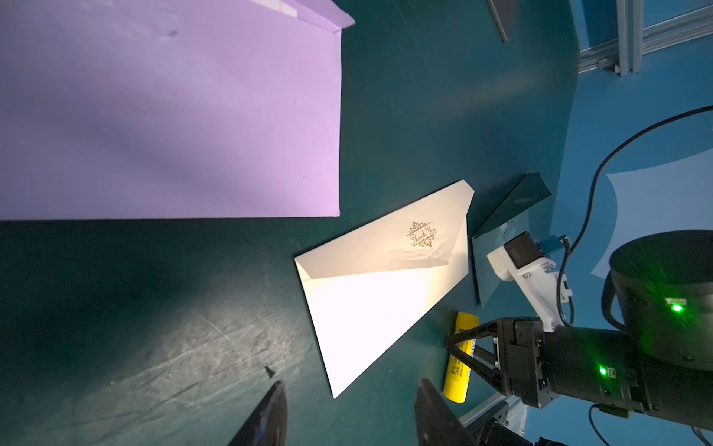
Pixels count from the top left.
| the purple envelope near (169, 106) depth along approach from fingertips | 0.056 m |
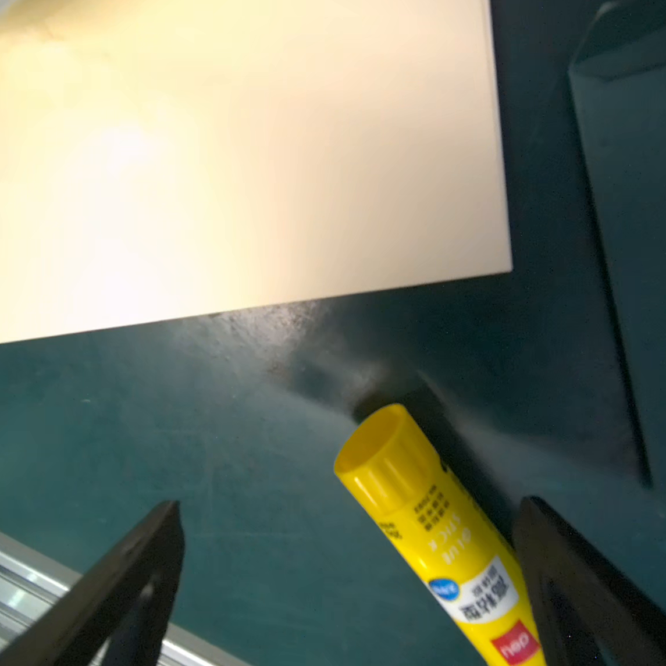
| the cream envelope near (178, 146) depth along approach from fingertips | 0.056 m |
